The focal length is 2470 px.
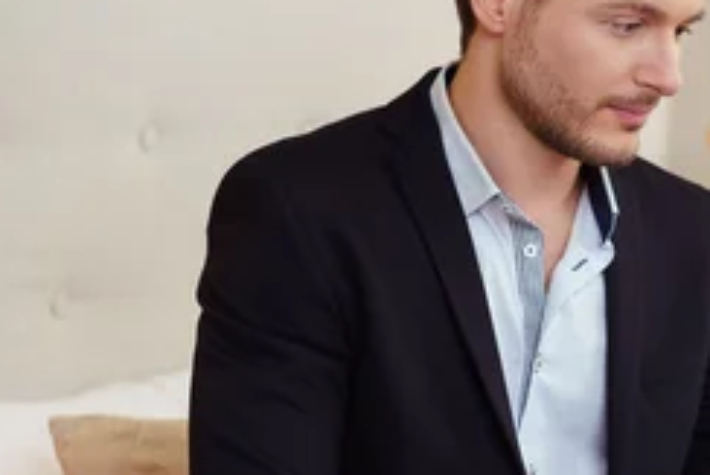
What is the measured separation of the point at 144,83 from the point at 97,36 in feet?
0.30

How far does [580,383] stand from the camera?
216 cm

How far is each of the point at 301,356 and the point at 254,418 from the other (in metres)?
0.07

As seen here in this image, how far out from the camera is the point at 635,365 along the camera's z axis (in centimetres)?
216

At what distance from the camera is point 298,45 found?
3.08m

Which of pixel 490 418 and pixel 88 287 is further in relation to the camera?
pixel 88 287

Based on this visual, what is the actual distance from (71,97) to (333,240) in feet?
2.66

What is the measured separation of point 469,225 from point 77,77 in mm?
796

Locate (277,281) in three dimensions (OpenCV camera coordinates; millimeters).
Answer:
(-63, 36, 2037)

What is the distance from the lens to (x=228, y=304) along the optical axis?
2.04m

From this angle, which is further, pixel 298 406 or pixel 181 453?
pixel 181 453

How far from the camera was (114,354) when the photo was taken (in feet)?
9.46

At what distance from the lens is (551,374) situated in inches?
84.7

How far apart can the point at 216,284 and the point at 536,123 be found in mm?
314

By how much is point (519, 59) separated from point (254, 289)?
1.04ft

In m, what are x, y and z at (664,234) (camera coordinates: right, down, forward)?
(0.28, 0.00, 2.25)

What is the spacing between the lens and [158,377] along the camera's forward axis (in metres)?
2.90

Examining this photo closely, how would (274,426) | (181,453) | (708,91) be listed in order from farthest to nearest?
(708,91) → (181,453) → (274,426)

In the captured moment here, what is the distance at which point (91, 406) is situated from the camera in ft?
9.02

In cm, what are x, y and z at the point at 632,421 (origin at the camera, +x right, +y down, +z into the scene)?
(24, 16, 214)

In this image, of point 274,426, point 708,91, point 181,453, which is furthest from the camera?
point 708,91

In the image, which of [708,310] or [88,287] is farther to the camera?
[88,287]

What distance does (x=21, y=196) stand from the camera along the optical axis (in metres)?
2.75
